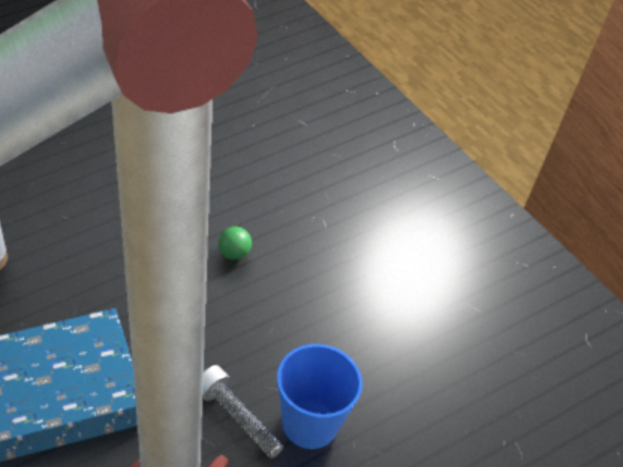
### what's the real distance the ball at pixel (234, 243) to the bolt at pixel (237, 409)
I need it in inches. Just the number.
9.1

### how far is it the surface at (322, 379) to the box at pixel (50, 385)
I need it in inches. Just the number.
12.0

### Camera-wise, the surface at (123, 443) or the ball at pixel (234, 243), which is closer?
surface at (123, 443)

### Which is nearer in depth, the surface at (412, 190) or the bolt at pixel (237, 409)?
bolt at pixel (237, 409)

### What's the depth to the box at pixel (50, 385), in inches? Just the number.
39.2

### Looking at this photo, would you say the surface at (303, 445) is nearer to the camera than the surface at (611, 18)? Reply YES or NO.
YES

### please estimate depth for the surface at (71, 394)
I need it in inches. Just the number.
39.0

